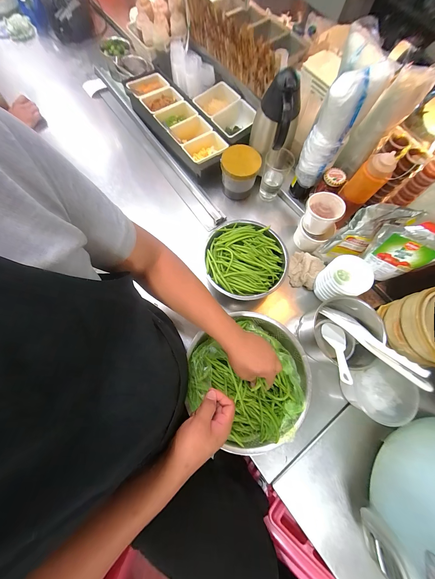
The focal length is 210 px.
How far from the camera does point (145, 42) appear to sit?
2.360 feet

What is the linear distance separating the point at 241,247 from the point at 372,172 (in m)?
0.356

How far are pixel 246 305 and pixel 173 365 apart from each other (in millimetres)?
358

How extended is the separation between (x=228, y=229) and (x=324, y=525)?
778 mm

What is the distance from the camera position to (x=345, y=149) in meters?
0.592

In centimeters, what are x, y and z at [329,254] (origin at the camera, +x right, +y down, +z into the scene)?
(34.1, -10.7, 63.1)

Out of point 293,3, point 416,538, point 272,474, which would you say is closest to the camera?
point 416,538

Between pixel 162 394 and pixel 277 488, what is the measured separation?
0.436 metres

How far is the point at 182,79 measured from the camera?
2.294ft

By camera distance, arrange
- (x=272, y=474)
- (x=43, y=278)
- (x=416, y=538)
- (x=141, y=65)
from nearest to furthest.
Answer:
(x=43, y=278) → (x=416, y=538) → (x=272, y=474) → (x=141, y=65)

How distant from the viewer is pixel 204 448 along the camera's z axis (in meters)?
0.318

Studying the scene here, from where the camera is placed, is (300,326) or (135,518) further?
(300,326)

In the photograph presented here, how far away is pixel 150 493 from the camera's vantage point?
0.942 feet

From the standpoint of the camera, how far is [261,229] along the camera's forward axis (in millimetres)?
602

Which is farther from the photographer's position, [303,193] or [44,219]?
[303,193]

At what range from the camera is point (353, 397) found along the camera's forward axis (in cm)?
53.9

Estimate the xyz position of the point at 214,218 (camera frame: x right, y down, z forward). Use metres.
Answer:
(-0.010, -0.238, 0.701)

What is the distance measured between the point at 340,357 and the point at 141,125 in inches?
40.82

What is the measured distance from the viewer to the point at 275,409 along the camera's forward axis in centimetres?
50.1

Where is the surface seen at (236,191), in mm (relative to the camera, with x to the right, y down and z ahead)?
(63, -329, 698)

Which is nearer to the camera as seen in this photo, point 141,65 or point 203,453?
point 203,453

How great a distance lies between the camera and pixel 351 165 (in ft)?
2.028

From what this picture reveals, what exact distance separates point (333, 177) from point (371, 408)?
2.000ft
